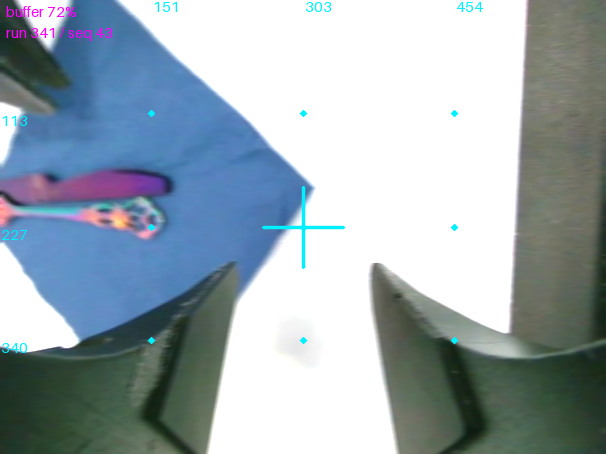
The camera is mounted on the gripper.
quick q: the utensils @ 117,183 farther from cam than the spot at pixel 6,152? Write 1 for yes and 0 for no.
0
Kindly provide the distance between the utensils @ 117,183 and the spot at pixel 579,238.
Approx. 23.7 centimetres
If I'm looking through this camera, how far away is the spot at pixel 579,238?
Approx. 14.4 centimetres
